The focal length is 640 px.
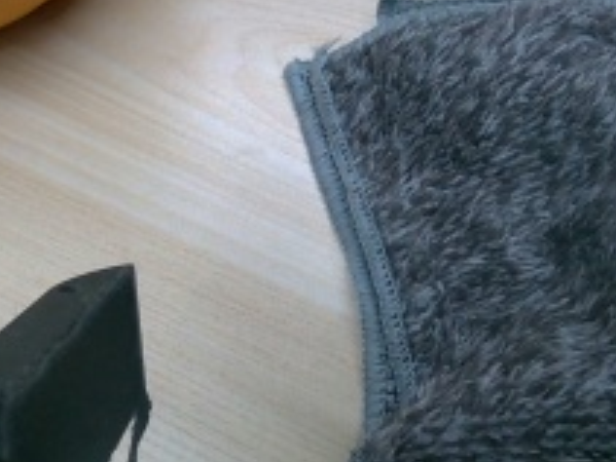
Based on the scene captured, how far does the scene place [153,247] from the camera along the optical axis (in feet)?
0.581

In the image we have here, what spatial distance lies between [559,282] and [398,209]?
4.3cm

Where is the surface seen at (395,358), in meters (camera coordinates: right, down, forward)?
(0.021, 0.030, 0.150)

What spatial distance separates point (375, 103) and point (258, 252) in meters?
0.051

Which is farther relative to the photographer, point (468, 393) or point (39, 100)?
point (39, 100)

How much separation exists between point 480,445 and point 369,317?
0.048 meters

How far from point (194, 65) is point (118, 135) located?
0.032 m

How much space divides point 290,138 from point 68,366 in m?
0.124

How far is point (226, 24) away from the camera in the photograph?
0.682ft

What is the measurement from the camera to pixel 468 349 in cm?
14.3

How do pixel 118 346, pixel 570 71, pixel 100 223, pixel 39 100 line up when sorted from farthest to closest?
pixel 39 100 → pixel 100 223 → pixel 570 71 → pixel 118 346

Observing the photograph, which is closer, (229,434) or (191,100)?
(229,434)

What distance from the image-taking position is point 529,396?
115mm

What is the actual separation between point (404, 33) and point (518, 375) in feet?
0.309

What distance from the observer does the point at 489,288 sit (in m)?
0.148

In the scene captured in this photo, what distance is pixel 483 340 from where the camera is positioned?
142mm

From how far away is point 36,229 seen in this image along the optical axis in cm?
18.3

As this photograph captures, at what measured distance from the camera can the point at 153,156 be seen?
18.9 centimetres

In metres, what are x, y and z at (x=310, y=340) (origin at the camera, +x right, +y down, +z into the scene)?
(0.001, 0.028, 0.161)

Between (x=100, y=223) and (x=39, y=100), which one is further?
(x=39, y=100)

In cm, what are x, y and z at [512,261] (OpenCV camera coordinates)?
(4.9, 0.7, 15.1)

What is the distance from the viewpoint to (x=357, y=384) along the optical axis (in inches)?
6.12

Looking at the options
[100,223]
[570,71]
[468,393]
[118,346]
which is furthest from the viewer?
[100,223]
